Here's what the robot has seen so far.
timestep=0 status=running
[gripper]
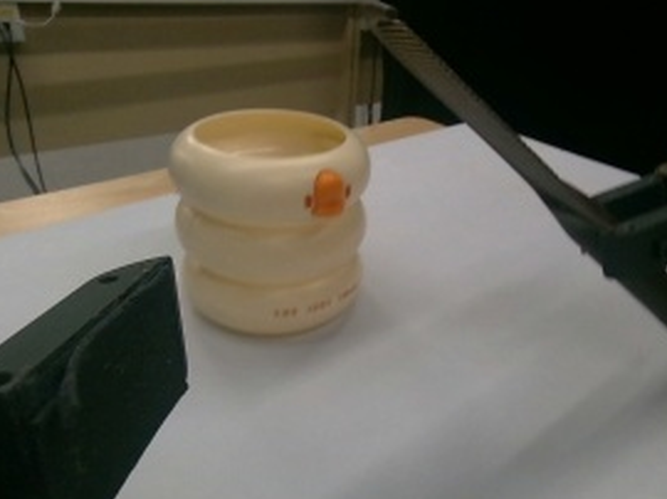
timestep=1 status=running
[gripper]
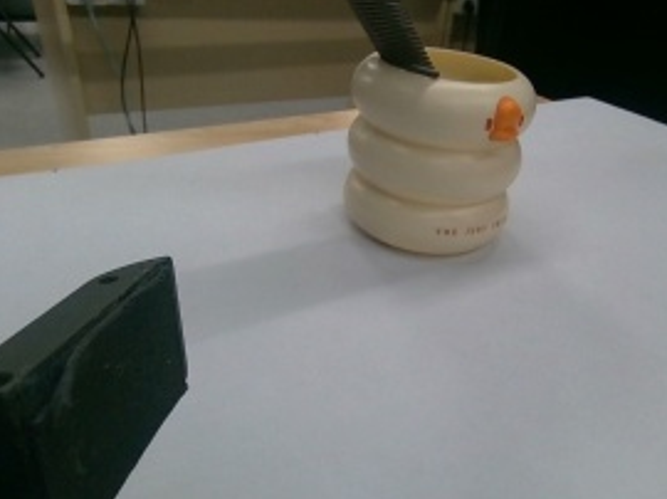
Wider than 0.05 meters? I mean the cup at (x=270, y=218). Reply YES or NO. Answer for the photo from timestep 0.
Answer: YES
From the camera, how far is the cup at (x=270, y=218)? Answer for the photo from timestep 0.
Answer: 0.250 meters
